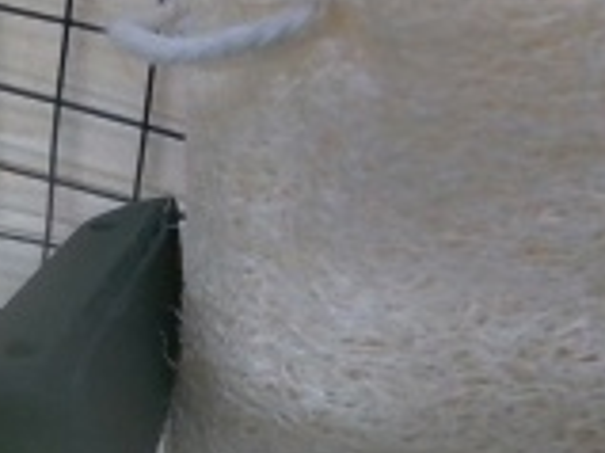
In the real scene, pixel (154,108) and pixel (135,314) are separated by 57 mm, point to point.
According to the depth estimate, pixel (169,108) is 131 mm from the camera.
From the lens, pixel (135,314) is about 82 mm away.
